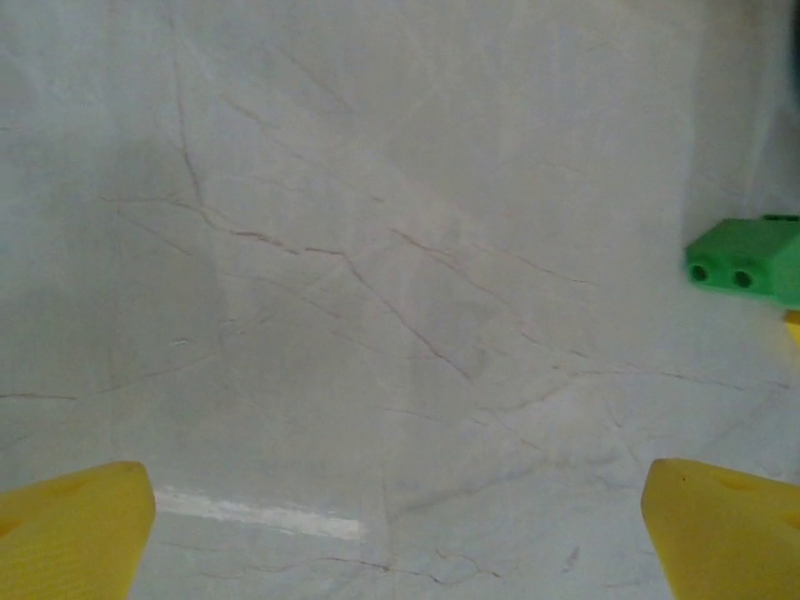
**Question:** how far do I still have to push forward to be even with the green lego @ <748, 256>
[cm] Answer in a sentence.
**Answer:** The remaining forward travel before the fingers are even with the green lego @ <748, 256> is 9.6 centimeters.

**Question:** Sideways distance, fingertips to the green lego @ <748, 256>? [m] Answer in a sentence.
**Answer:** Taken left-right from the claw, the green lego @ <748, 256> is located 0.128 meters right.

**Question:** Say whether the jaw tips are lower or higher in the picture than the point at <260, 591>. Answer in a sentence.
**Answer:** The jaw tips are higher in the picture.

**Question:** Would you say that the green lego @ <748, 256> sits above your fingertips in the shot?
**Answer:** Yes.

